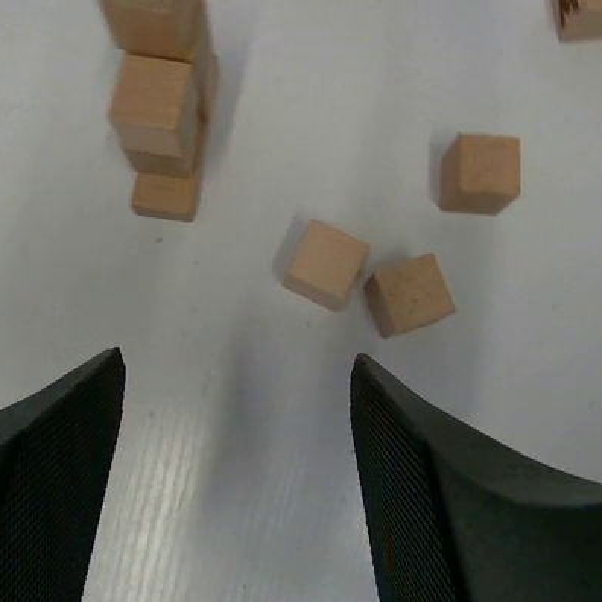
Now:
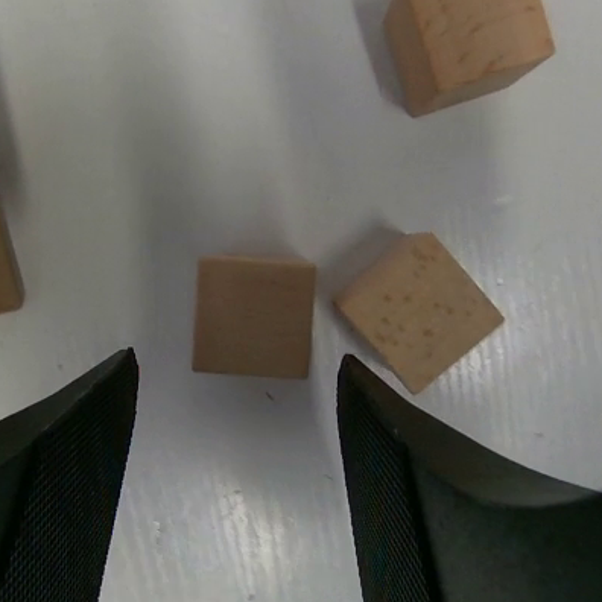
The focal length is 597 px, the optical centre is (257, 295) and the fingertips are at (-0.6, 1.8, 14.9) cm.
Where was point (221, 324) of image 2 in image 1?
[309, 254]
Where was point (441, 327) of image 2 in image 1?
[422, 301]
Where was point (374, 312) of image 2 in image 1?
[391, 279]
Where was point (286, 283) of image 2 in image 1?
[351, 247]
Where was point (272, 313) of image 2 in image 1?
[338, 259]
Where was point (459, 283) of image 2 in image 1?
[439, 284]
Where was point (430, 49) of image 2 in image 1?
[462, 170]
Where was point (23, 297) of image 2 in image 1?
[194, 216]
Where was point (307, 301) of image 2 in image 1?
[359, 259]
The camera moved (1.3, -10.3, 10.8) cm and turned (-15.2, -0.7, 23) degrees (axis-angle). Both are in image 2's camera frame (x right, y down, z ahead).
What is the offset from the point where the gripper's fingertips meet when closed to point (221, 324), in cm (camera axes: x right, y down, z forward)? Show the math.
Same point in image 1: (309, 254)
Lens distortion: small
With the camera's turn undone = (309, 254) rotated by (15.2, 0.7, -23) degrees = (265, 72)
Parallax in y = 72 - 324 = -252 px
Pixels from centre = 72 - 295 = -223 px
Depth = (focal length * move down - pixels from centre * move ahead) / parallax = (597 * (-10.3) - (-223) * 10.8) / (-252) = (-6149.1 - (-2408.4)) / (-252) = -3740.7 / (-252) = 14.8 cm
Right of the camera = (x - centre x) * depth / focal length = (221 - 257) * 14.8 / 597 = -0.9 cm
Down from the camera = (y - centre y) * depth / focal length = (324 - 295) * 14.8 / 597 = 0.7 cm
Offset = (right, down, depth) - fingertips = (-0.9, 0.7, 14.8) - (-0.6, 1.8, 14.9) = (-0.3, -1.1, -0.1) cm
Between the fingers? maybe
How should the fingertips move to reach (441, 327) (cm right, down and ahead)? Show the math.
Same point in image 1: (422, 301)
Lens distortion: small
With the camera's turn undone = (422, 301) rotated by (15.2, 0.7, -23) degrees = (394, 72)
Parallax in y = 72 - 327 = -255 px
Pixels from centre = 72 - 295 = -223 px
Depth = (focal length * move down - pixels from centre * move ahead) / parallax = (597 * (-10.3) - (-223) * 10.8) / (-255) = (-6149.1 - (-2408.4)) / (-255) = -3740.7 / (-255) = 14.7 cm
Right of the camera = (x - centre x) * depth / focal length = (441 - 257) * 14.7 / 597 = 4.5 cm
Down from the camera = (y - centre y) * depth / focal length = (327 - 295) * 14.7 / 597 = 0.8 cm
Offset = (right, down, depth) - fingertips = (4.5, 0.8, 14.7) - (-0.6, 1.8, 14.9) = (5.1, -1.0, -0.2) cm
Between the fingers? no
